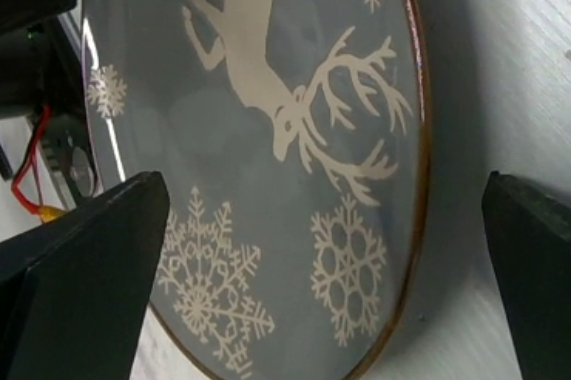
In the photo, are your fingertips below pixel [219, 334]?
no
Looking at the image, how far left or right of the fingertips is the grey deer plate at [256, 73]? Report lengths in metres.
0.023 left
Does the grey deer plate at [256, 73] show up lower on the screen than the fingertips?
no
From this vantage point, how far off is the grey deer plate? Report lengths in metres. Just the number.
0.209
